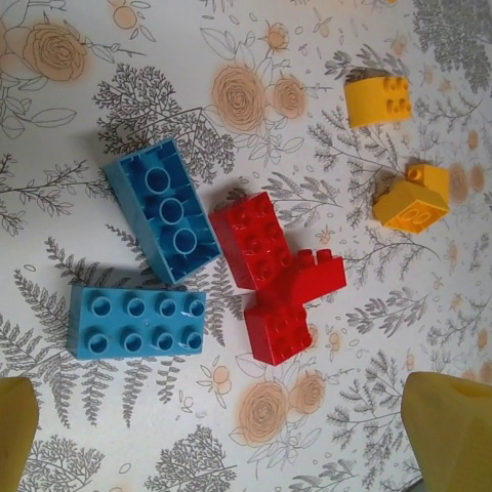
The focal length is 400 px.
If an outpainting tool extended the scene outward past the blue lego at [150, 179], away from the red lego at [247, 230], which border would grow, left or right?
Left.
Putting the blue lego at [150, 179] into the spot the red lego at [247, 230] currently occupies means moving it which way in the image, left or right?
Right.
